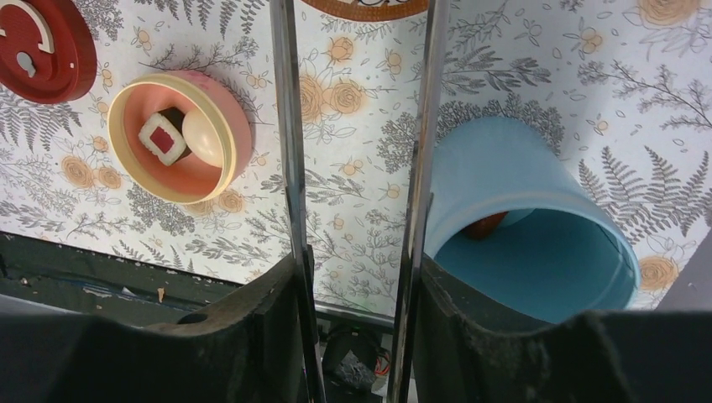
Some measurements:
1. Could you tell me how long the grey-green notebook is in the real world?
grey-green notebook not found
2. i need the depth for the salmon-pink bowl
322 millimetres
3. Find the white egg. Give the pixel, then the depth in millimetres.
(203,133), 307 millimetres
